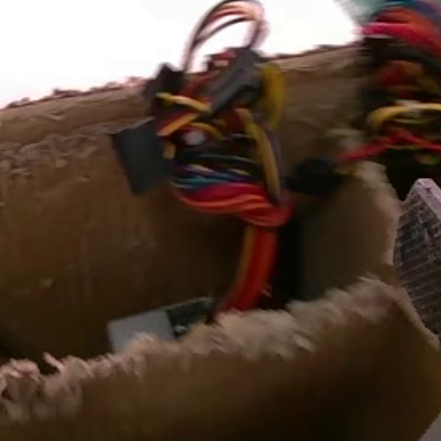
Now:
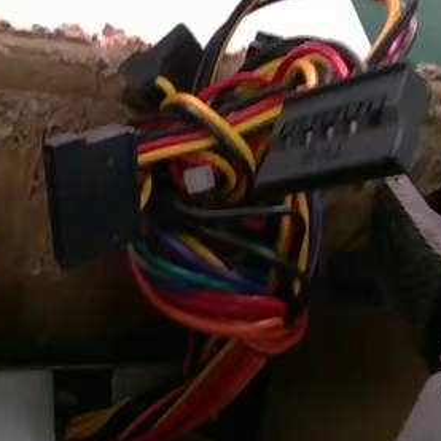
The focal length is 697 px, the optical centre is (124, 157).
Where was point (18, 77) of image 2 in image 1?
[90, 116]
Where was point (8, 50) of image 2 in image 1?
[81, 103]
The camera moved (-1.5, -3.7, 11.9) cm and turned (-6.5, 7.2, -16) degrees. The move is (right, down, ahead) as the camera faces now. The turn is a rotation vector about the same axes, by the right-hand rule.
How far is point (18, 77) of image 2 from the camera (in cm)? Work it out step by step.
Match in image 1: (90, 116)
Lens distortion: small
With the camera's turn undone = (90, 116) rotated by (6.5, -7.2, 16) degrees = (25, 15)
Parallax in y = 15 - 77 = -62 px
Pixels from centre = 15 - 157 = -142 px
Depth = (focal length * move down - pixels from centre * move ahead) / parallax = (697 * (-3.7) - (-142) * 11.9) / (-62) = (-2578.9 - (-1689.8)) / (-62) = -889.1 / (-62) = 14.3 cm
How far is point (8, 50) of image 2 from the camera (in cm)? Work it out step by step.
Match in image 1: (81, 103)
Lens distortion: small
With the camera's turn undone = (81, 103) rotated by (6.5, -7.2, 16) degrees = (20, -1)
Parallax in y = -1 - 50 = -51 px
Pixels from centre = -1 - 157 = -158 px
Depth = (focal length * move down - pixels from centre * move ahead) / parallax = (697 * (-3.7) - (-158) * 11.9) / (-51) = (-2578.9 - (-1880.2)) / (-51) = -698.7 / (-51) = 13.7 cm
